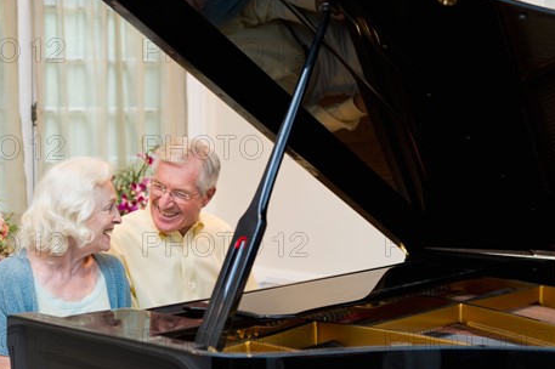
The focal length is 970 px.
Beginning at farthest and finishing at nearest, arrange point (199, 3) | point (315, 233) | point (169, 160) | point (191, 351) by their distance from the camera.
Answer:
1. point (315, 233)
2. point (169, 160)
3. point (199, 3)
4. point (191, 351)

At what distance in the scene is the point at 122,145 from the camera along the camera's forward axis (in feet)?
15.0

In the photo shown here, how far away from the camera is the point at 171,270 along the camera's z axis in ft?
9.30

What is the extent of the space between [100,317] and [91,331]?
0.16m

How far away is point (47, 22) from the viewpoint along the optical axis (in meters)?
4.38

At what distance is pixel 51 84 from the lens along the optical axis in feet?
14.5

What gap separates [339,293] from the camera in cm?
241

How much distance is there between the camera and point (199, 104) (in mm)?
4910

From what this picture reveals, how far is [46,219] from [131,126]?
2.41m

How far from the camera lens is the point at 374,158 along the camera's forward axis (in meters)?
2.50

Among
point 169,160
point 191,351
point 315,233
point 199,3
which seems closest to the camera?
point 191,351

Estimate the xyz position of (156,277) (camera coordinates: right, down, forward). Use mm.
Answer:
(-354, 271, 2814)

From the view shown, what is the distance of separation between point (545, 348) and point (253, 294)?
0.85m

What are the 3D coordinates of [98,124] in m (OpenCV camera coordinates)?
(-0.84, -0.28, 4.52)

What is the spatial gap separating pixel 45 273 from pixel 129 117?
2353mm

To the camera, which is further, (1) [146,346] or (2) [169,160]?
(2) [169,160]

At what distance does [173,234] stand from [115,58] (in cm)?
194

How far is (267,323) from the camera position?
201 centimetres

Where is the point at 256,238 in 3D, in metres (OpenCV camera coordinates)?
(-0.04, 0.10, 1.75)

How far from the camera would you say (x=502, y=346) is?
1.74 meters

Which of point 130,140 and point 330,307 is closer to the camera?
point 330,307

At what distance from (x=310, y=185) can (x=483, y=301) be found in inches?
86.1
